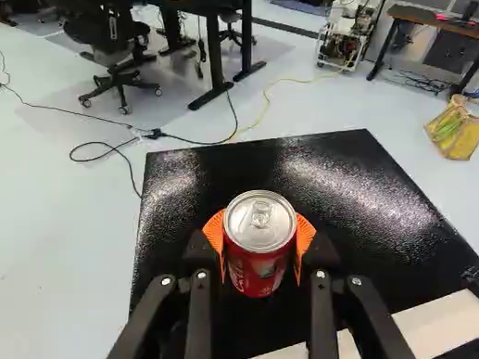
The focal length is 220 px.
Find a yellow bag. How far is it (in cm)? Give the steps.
Location: (456, 131)
Endpoints: (441, 113), (477, 146)
Size in pixels = √((477 − 441)² + (146 − 113)²) = 49 px
Actual size ≈ 38.3 cm
Depth = focal length × actual size ÷ size in pixels = 220 × 38.3 ÷ 49 = 172.0 cm
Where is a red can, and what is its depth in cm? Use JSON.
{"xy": [260, 217], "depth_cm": 17.6}
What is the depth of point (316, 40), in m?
3.261
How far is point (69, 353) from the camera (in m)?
0.803
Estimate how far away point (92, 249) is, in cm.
106.9
